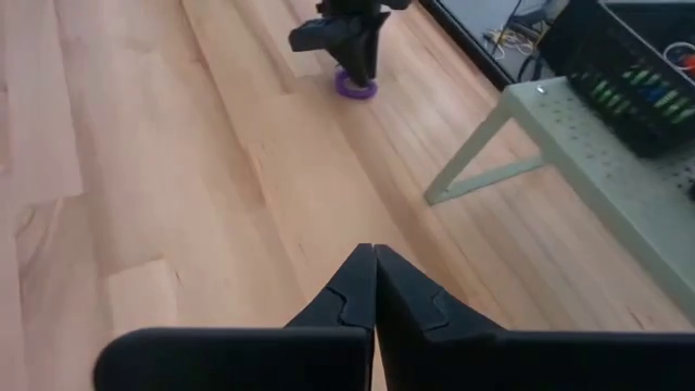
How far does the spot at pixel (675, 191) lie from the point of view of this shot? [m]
About 0.227 metres.

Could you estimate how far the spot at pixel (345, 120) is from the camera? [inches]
About 16.2 inches.

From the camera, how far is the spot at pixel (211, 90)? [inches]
About 15.2 inches.

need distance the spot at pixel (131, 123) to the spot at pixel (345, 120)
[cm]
About 22.1 centimetres.

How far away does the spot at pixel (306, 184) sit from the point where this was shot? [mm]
About 349 millimetres.

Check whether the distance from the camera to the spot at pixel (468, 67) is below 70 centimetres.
Yep.

